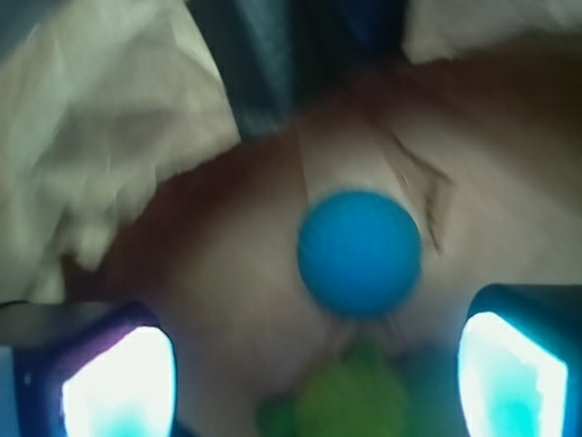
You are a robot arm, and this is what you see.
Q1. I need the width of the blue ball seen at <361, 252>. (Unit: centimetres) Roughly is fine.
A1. 4 cm

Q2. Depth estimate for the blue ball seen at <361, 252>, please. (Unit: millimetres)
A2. 114 mm

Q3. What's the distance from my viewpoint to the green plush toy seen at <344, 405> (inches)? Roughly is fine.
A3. 4 in

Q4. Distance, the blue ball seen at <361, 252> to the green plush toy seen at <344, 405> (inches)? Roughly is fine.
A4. 2 in

